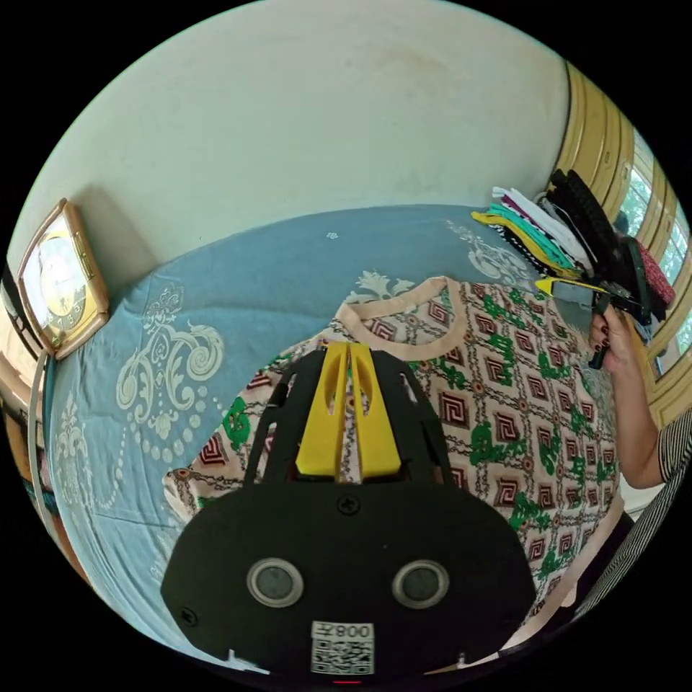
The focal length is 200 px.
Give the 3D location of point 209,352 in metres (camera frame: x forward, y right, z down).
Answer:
(0.287, -0.230, -0.002)

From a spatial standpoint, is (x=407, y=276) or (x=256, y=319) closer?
(x=256, y=319)

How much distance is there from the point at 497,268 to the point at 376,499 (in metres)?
0.641

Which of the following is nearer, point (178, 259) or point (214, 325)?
point (214, 325)

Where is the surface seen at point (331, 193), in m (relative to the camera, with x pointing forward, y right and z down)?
(0.492, -0.051, -0.476)

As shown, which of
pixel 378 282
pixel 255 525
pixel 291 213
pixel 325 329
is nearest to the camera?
pixel 255 525

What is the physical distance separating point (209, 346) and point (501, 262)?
0.770 meters

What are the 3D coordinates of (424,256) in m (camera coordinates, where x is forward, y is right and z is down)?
(0.433, 0.182, -0.233)

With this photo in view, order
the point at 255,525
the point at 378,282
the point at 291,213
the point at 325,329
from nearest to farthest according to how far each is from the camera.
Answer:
the point at 255,525
the point at 325,329
the point at 378,282
the point at 291,213

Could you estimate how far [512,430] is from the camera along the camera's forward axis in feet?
0.790

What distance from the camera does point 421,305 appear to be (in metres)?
0.350

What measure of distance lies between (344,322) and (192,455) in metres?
0.304

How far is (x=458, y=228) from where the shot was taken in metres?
0.542

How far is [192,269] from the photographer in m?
0.384

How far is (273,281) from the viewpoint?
362mm

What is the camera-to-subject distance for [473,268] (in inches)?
17.14

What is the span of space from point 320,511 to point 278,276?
0.400 metres

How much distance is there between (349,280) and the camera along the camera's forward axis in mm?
371

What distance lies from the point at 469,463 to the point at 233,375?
0.359 meters

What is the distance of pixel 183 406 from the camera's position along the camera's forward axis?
0.794 ft

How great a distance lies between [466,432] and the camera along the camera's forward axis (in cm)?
24.3

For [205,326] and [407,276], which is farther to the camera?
[407,276]

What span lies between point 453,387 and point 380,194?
640 millimetres
